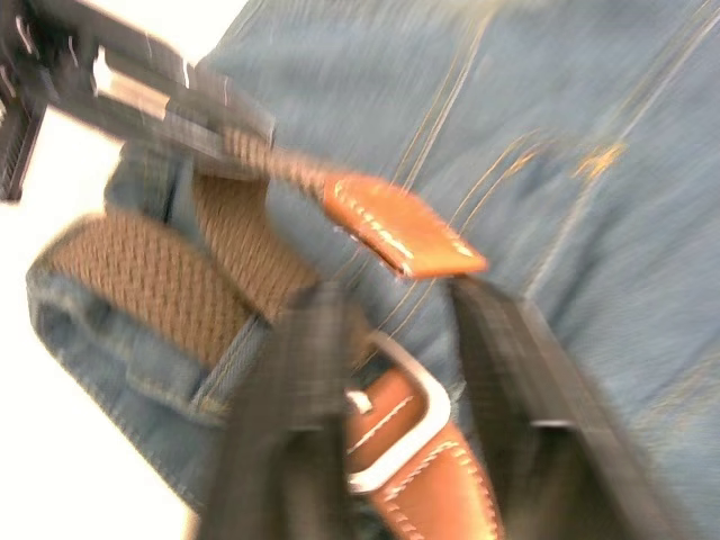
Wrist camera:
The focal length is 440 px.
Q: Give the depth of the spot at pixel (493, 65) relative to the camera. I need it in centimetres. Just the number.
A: 23.0
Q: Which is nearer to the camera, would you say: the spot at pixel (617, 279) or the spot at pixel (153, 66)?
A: spot at pixel (153, 66)
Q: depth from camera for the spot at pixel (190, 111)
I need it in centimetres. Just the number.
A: 13.5
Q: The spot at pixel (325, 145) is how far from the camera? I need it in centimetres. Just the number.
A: 23.8
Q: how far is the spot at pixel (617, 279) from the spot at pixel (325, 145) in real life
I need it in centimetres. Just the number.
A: 15.4
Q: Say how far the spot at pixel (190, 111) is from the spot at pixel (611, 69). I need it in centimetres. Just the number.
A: 19.1
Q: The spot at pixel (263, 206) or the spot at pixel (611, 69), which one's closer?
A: spot at pixel (263, 206)
